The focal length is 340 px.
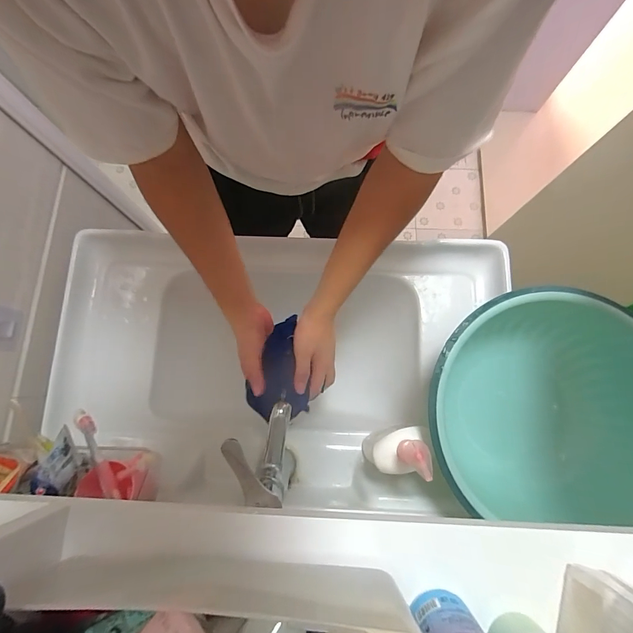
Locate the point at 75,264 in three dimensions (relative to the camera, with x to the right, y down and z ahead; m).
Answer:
(-0.442, -0.095, 0.630)

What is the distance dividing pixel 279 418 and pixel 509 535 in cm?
30.5

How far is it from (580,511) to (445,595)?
0.398 meters

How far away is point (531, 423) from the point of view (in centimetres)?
55.2

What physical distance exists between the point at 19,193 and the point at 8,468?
0.420 metres

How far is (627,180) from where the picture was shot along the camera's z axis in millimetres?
695

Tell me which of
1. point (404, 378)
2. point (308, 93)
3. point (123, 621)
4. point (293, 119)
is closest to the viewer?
point (123, 621)

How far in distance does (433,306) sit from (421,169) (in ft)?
0.995

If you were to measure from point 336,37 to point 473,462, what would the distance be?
576mm

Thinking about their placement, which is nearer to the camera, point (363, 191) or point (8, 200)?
point (363, 191)

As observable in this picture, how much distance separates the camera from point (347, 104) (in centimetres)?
32.4

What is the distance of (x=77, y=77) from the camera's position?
27.0 cm

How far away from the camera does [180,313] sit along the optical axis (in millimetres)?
668

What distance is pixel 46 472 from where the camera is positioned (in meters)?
0.426

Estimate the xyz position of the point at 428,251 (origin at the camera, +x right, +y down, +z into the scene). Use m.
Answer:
(0.211, -0.122, 0.651)

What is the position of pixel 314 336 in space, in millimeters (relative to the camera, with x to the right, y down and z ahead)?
(-4, 30, 498)

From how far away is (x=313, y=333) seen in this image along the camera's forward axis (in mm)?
498

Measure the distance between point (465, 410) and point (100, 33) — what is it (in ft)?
2.058

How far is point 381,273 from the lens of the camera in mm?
698

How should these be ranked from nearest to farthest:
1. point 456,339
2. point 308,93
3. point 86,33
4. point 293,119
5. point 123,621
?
point 123,621, point 86,33, point 308,93, point 293,119, point 456,339

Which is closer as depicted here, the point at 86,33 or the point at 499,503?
the point at 86,33

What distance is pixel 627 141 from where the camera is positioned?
0.695 m

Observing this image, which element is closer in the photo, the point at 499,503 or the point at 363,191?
the point at 363,191
